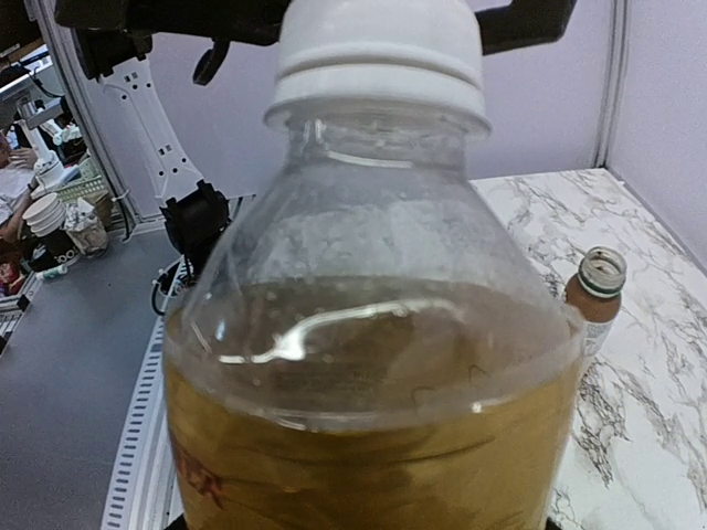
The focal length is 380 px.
Question: Give me the range from the camera to pixel (513, 76).
A) 13cm B) 28cm C) 59cm
Answer: C

Question: what is distance of pixel (639, 103) to the camera
A) 12cm B) 53cm C) 26cm
Answer: B

Question: Camera distance of pixel (663, 200)?
A) 81cm B) 52cm
Answer: B

Question: What's the spatial distance between pixel (639, 103) and pixel (169, 483)?
A) 21cm B) 93cm C) 45cm D) 10cm
Answer: B

Question: How far would I have to move to get from pixel (663, 200) to pixel (558, 198) in a straight line?
A) 15cm B) 31cm C) 10cm D) 22cm
Answer: D

Question: Tell me which of pixel (107, 405) and pixel (169, 483) sits nearer to the lens.
A) pixel (169, 483) B) pixel (107, 405)
Answer: A

